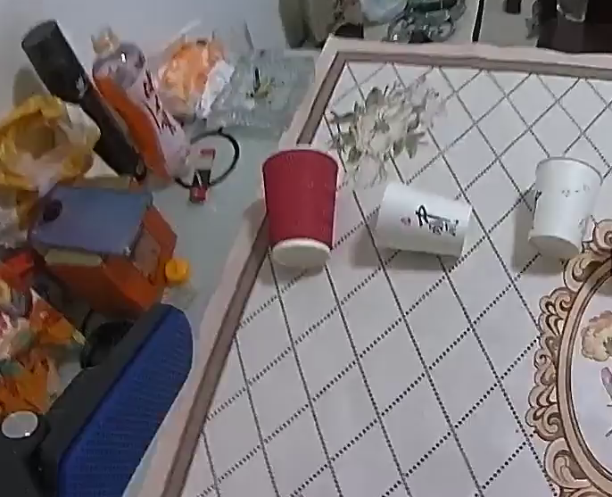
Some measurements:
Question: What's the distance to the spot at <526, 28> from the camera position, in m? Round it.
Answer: approx. 1.71 m

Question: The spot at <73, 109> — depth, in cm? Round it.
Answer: approx. 59 cm

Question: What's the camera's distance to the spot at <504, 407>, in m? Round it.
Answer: approx. 0.48 m

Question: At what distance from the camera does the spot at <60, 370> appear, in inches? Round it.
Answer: approx. 24 in

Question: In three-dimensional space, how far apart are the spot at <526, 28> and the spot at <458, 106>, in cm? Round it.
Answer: approx. 132 cm

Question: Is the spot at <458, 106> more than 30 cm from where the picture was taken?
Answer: yep

